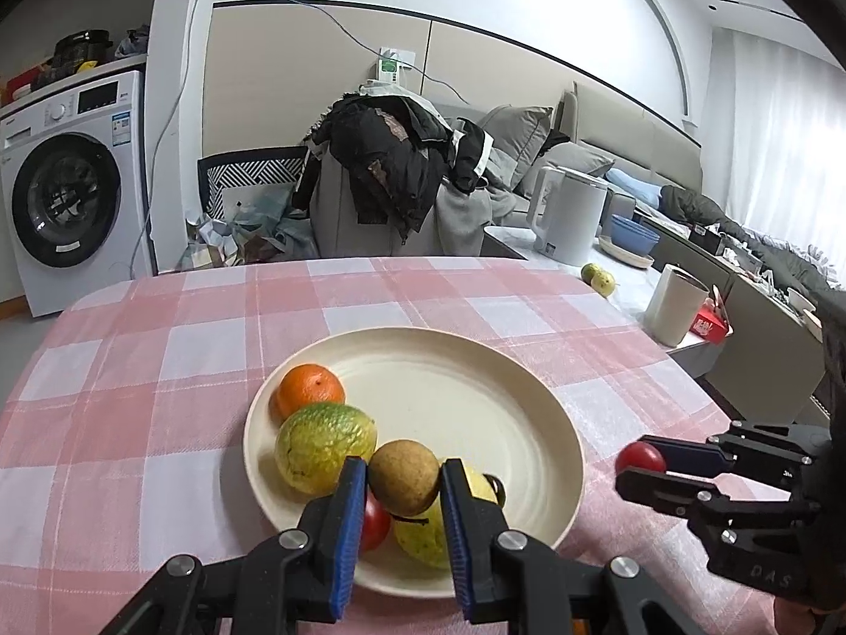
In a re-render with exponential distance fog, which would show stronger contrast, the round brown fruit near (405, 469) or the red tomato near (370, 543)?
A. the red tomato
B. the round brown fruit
B
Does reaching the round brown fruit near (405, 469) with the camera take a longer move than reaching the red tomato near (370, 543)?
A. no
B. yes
A
